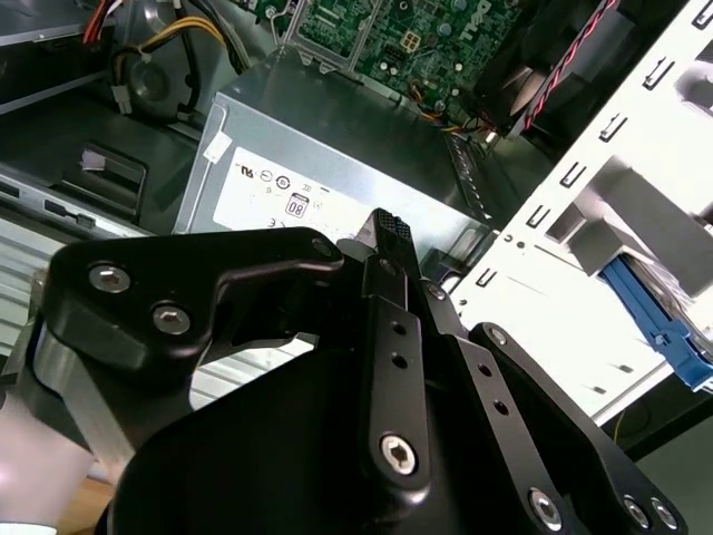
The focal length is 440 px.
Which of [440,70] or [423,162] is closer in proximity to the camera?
[423,162]

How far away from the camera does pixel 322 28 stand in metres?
0.289

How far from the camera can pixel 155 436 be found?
60 millimetres

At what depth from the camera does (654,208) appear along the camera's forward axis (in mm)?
307

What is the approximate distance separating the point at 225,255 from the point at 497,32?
0.275 metres

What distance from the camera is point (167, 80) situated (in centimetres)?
32.6

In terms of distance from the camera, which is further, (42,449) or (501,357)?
(42,449)

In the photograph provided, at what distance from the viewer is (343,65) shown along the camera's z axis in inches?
11.22

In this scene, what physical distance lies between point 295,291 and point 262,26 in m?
0.266

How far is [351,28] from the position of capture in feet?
0.946

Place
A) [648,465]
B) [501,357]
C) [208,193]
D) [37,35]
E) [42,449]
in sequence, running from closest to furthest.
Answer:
[501,357] < [208,193] < [37,35] < [42,449] < [648,465]

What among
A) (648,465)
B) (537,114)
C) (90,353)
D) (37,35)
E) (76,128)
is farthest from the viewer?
(648,465)

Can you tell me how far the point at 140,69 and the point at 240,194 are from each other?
188mm

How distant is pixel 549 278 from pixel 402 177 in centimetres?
26.9

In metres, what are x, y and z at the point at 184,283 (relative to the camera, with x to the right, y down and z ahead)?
(-0.031, 0.003, 0.081)

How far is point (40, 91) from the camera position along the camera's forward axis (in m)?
0.256

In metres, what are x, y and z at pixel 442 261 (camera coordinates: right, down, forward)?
(0.043, -0.002, 0.216)

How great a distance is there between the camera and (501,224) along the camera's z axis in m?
0.200

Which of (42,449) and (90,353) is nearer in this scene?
(90,353)

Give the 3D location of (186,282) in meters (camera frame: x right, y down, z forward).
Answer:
(-0.031, 0.003, 0.081)

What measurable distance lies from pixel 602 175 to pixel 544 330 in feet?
0.563

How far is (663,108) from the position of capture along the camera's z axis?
0.321 metres

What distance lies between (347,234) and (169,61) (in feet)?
0.696
